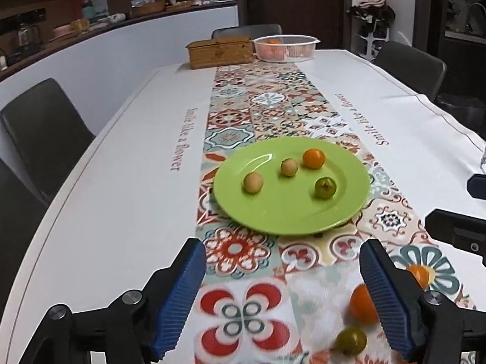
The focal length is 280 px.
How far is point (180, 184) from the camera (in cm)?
41.3
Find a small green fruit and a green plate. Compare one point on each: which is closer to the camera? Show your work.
Small green fruit: at (351, 340), depth ≈ 19.6 cm
Green plate: at (267, 214), depth ≈ 34.4 cm
Depths: 19.6 < 34.4
Answer: small green fruit
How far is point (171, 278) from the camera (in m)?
0.088
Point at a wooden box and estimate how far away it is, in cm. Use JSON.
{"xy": [220, 53], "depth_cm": 98.1}
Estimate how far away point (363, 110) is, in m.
0.616
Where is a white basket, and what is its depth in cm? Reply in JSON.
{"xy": [285, 48], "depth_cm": 96.7}
